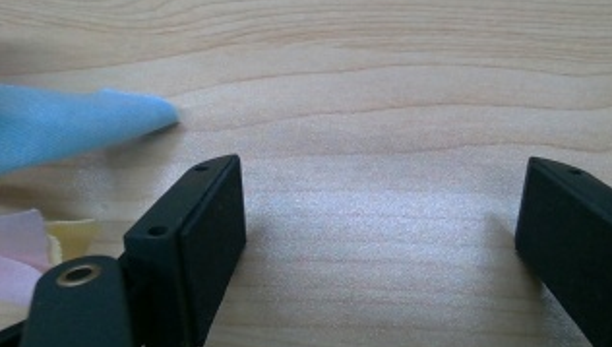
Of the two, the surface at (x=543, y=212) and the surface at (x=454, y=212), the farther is the surface at (x=454, y=212).
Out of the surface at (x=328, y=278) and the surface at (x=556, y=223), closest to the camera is the surface at (x=556, y=223).
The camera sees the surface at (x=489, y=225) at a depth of 4.0 inches.
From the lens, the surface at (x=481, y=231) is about 4.0 inches away.
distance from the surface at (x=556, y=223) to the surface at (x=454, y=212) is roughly 1.3 inches
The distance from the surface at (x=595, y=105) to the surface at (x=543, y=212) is 2.4 inches.
